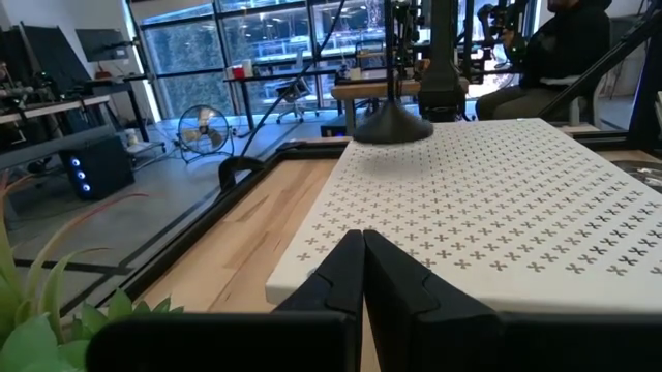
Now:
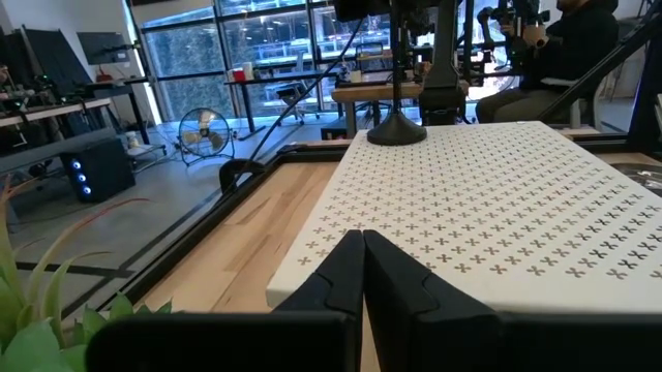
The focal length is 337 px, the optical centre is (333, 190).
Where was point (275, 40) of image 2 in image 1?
[275, 37]
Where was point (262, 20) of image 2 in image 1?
[261, 17]
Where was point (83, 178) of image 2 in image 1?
[82, 175]
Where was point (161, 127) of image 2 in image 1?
[161, 125]
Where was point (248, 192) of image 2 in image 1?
[247, 189]
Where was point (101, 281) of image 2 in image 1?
[101, 278]
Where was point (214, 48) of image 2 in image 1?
[213, 45]
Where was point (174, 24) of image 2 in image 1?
[173, 21]
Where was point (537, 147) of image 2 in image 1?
[537, 144]
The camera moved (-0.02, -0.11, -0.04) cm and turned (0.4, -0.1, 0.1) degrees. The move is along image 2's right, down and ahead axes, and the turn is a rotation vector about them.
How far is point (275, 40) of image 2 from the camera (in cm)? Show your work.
Match in image 1: (275, 37)
Lens distortion: small
With the camera's turn undone = (275, 37) rotated by (-0.4, 0.1, -0.1) degrees = (276, 40)
Shift in x = 276 - 275 = 1 px, too small to triangulate
Depth ~ 495.0 cm
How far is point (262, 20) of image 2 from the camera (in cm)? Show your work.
Match in image 1: (261, 17)
Lens distortion: small
With the camera's turn undone = (261, 17) rotated by (-0.4, 0.1, -0.1) degrees = (262, 20)
Shift in x = 262 - 262 = 0 px, too small to triangulate
Depth ~ 489.1 cm
